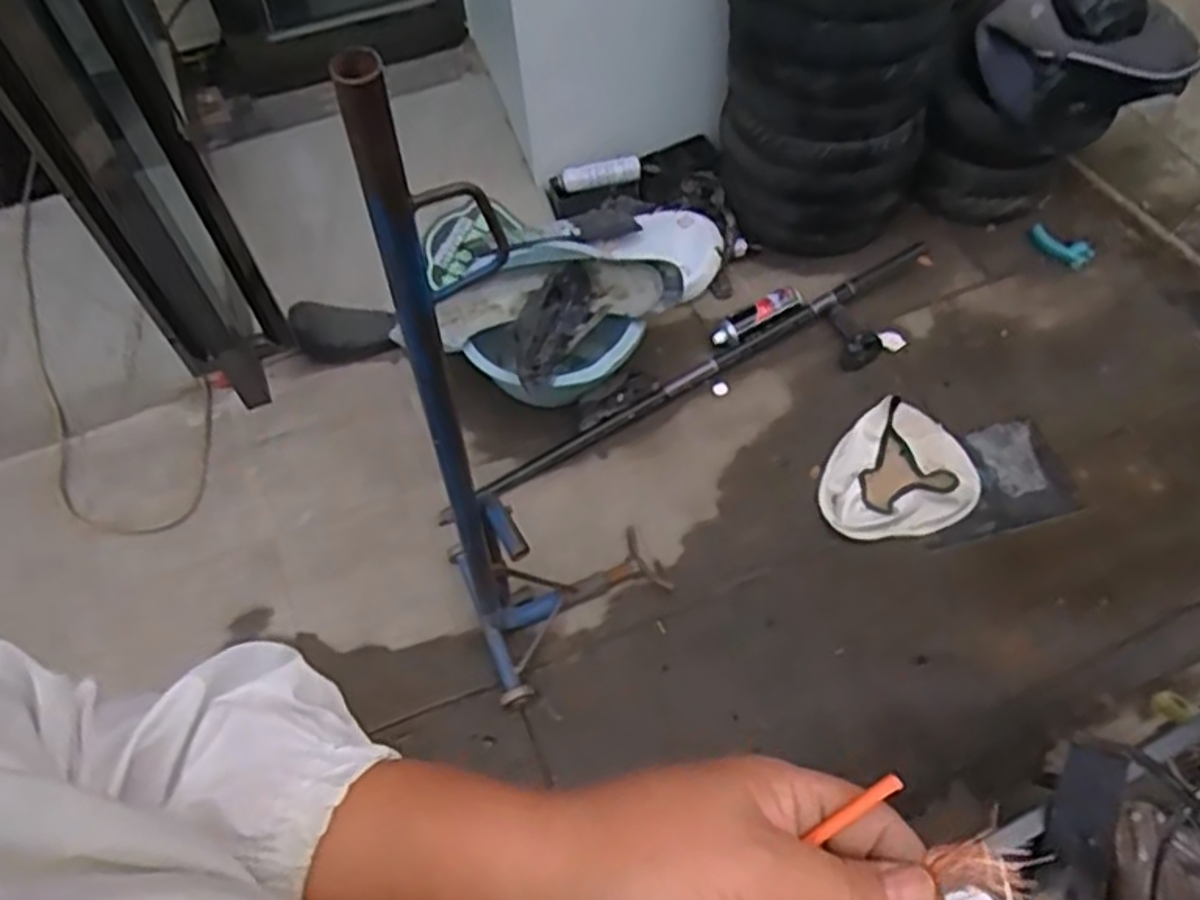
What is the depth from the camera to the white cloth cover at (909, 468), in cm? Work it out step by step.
Edge pixels: (818, 482), (981, 482)
Actual size across the line of sight ~ 28.3 cm
Size in the image = 981 - 818 = 163 px
Focal length ~ 890 px
Depth = focal length * actual size / size in the image = 890 * 28.3 / 163 = 154.5 cm
